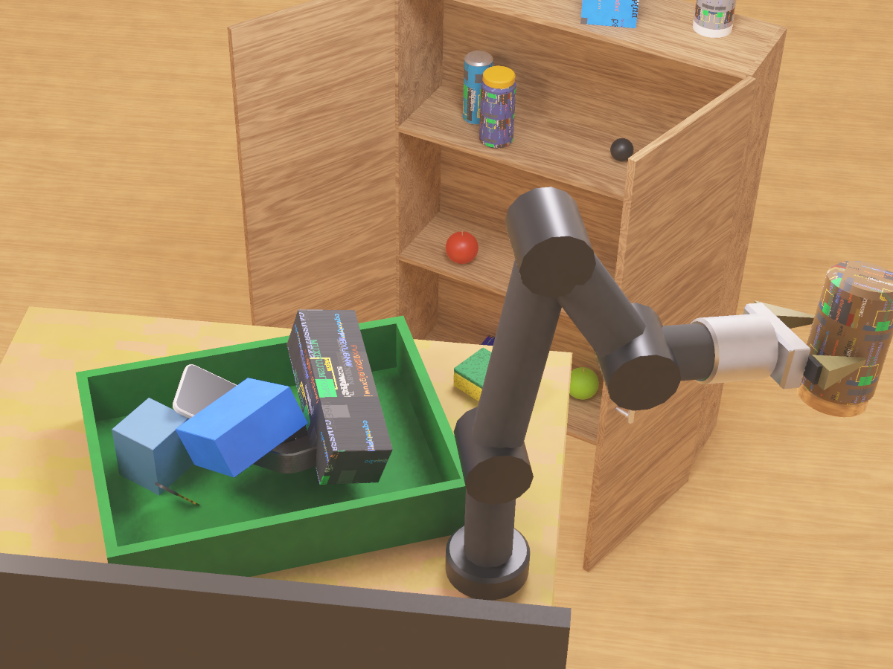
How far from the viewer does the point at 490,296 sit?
3320 millimetres

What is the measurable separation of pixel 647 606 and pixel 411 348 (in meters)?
1.158

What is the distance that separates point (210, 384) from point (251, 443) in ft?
0.486

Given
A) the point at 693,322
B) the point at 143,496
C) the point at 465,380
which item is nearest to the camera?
the point at 693,322

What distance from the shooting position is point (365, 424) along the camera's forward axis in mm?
1736

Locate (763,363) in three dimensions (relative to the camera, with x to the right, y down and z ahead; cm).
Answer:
(30.5, 2.8, 150.1)

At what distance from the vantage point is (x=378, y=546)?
5.686ft

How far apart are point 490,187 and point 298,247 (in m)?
0.431

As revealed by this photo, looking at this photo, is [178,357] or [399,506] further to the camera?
[178,357]

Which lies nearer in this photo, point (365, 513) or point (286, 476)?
point (365, 513)

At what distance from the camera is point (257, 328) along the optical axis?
6.637ft

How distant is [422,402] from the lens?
185.0 cm

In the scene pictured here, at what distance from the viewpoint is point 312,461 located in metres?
1.750

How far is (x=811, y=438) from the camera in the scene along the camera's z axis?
126.03 inches

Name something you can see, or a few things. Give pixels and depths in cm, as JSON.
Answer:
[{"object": "jar", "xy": [851, 333], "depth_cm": 152.7}, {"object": "block", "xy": [151, 446], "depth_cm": 174.6}]

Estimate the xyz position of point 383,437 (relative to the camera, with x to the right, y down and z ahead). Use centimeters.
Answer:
(-7.0, 11.4, 173.1)

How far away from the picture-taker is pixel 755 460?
10.331 feet

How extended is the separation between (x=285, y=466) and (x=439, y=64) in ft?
4.763
